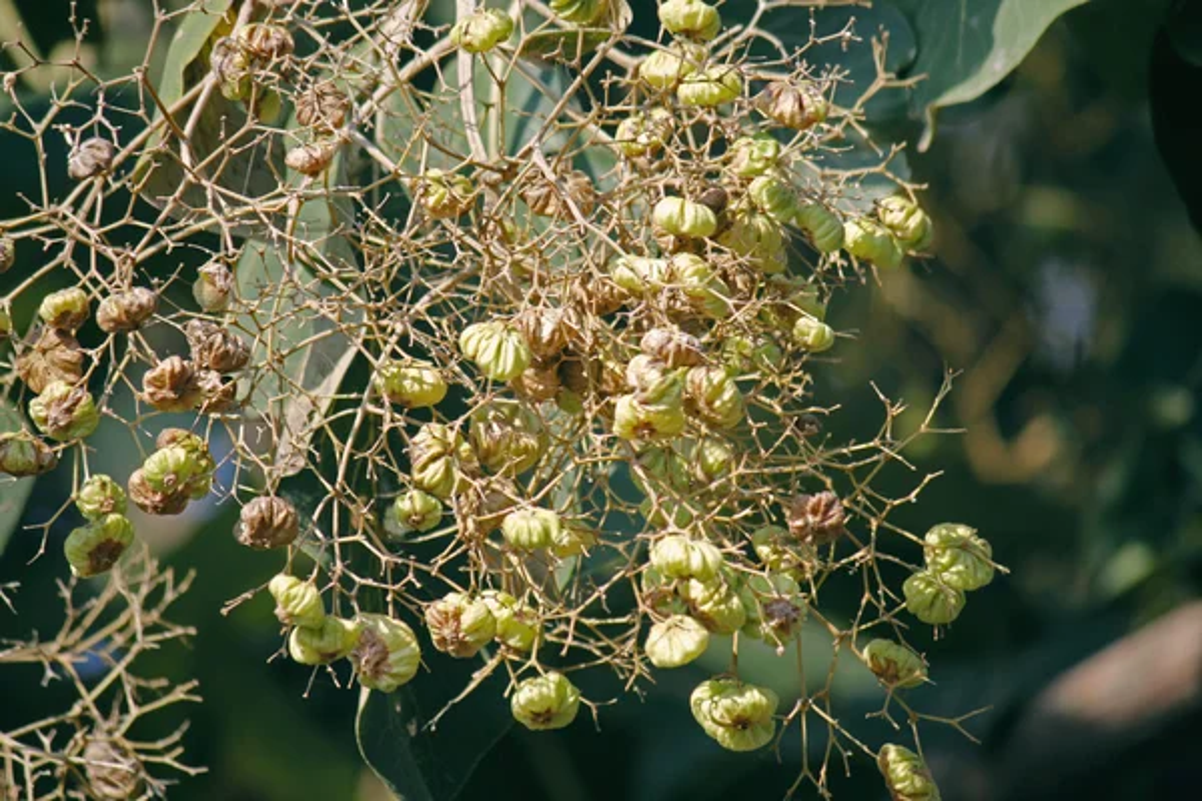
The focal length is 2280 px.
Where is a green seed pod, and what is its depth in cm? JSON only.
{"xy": [736, 713], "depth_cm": 32.5}
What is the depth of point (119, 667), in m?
0.412
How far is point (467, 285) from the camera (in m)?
0.342
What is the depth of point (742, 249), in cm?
33.1
